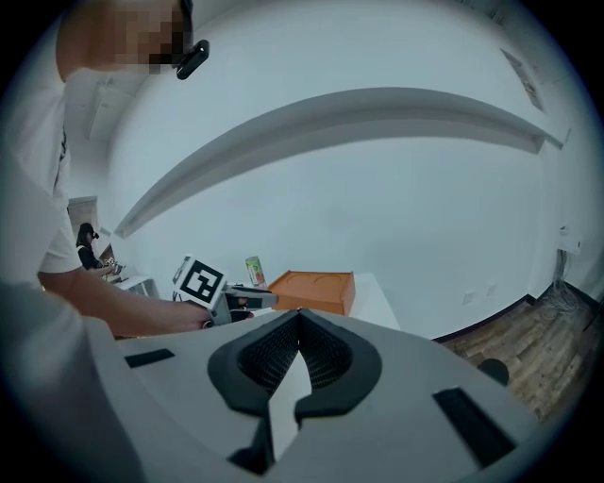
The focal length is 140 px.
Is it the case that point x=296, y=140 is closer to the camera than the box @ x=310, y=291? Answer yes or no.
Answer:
no
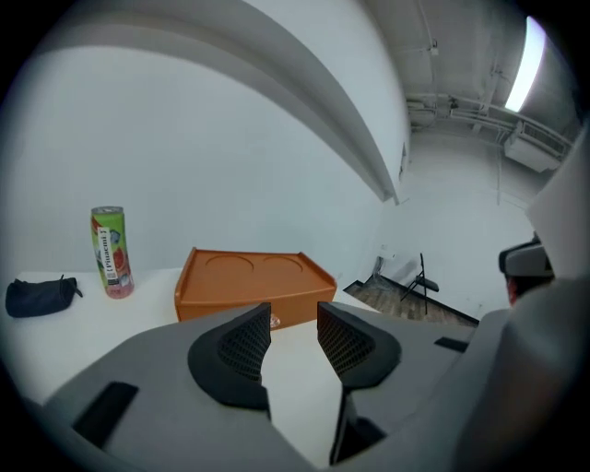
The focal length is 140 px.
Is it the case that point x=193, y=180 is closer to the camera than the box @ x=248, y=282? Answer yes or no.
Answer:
no
